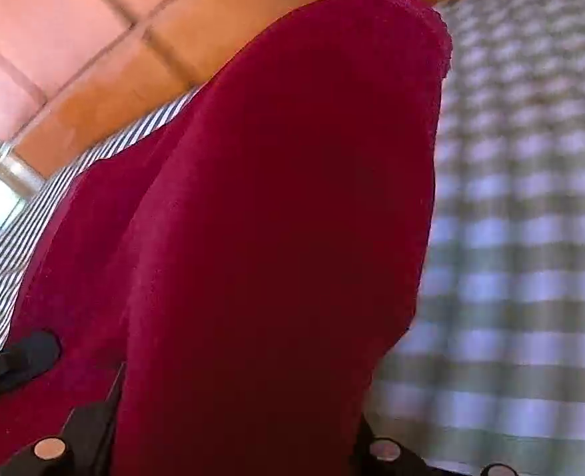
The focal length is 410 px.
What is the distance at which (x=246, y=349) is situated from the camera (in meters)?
0.073

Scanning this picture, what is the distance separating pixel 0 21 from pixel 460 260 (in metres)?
0.781

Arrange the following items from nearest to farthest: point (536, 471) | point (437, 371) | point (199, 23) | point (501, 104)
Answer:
point (536, 471)
point (437, 371)
point (501, 104)
point (199, 23)

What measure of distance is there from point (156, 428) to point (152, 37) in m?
0.599

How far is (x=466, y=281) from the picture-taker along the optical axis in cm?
17.3

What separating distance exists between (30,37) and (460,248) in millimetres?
726

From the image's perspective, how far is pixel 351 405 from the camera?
0.272 feet

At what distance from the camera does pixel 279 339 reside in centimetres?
7.6

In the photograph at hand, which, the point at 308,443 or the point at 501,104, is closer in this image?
the point at 308,443

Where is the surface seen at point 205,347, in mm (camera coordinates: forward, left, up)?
(71, 15, -20)

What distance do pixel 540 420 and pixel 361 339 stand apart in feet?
0.312

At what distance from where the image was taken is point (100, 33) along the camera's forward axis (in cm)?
53.5

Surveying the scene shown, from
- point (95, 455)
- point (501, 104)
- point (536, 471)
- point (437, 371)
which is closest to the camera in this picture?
point (95, 455)

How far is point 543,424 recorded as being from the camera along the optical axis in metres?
0.119

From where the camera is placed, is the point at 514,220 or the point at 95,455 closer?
the point at 95,455

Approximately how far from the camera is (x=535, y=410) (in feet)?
0.408

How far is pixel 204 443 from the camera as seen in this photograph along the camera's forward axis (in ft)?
0.215

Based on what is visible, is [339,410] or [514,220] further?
[514,220]

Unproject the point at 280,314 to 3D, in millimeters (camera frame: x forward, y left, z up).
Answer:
(77, 2, -14)

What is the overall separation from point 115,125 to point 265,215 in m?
0.729

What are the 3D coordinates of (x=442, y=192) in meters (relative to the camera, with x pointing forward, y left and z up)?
(0.210, -0.081, 0.025)

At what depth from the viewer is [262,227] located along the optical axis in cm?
8.0
